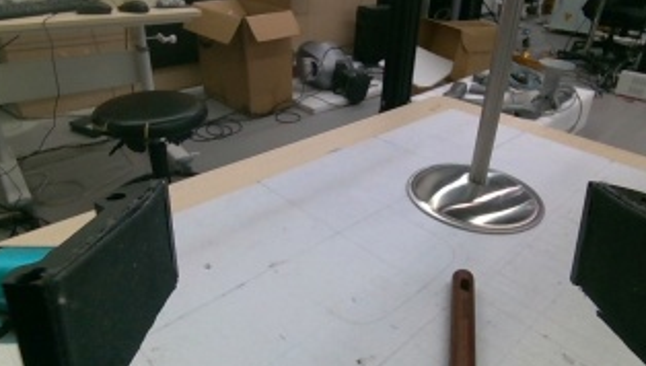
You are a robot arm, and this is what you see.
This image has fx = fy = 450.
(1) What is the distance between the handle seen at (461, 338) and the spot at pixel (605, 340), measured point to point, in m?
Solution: 0.116 m
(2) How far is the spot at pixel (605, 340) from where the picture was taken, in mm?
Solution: 324 mm
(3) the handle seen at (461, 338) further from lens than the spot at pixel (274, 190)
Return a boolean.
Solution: false
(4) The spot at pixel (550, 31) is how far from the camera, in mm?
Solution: 4030 mm
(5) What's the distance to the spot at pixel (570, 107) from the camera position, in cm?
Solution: 210.4 cm
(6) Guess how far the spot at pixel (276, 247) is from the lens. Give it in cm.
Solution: 40.8 cm
